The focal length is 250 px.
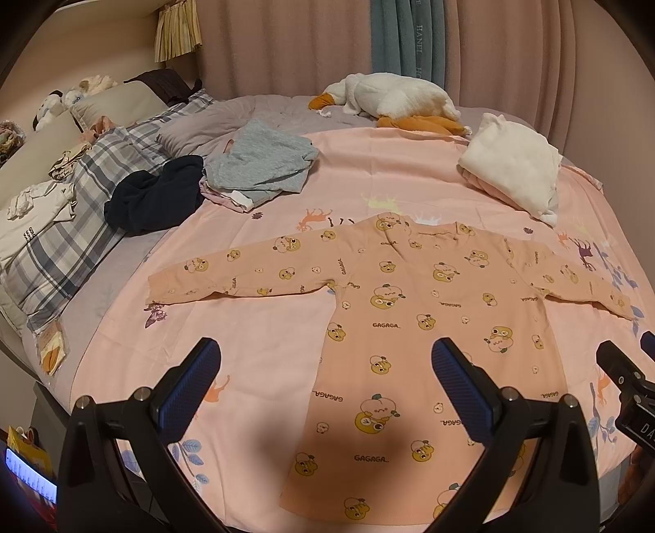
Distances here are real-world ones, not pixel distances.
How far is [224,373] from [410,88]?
891 mm

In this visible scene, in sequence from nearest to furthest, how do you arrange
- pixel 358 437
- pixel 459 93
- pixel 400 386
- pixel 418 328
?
pixel 358 437
pixel 400 386
pixel 418 328
pixel 459 93

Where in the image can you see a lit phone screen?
(31, 480)

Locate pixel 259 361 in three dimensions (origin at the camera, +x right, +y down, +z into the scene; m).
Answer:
(-0.085, 0.117, 0.286)

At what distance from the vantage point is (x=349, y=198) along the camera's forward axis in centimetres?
53.6

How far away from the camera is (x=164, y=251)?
0.443 metres

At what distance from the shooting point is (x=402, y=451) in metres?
0.196

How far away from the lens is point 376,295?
0.344 meters

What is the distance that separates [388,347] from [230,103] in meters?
1.166

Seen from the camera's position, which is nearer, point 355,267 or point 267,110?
point 355,267

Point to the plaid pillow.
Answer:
(82,213)

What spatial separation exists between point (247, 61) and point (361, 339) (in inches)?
60.00

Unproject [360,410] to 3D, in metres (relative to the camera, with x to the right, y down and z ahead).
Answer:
(0.034, 0.153, 0.234)

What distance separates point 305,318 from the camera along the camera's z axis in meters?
0.331

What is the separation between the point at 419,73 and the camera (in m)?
0.934

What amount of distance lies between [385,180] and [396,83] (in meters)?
0.441

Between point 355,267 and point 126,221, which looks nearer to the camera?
point 355,267

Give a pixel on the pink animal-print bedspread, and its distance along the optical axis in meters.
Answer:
[262, 361], 0.286 meters

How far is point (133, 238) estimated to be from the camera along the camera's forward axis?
1.648 feet

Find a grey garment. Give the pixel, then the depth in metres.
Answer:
(262,164), 0.565 metres

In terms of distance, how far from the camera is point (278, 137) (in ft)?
1.946
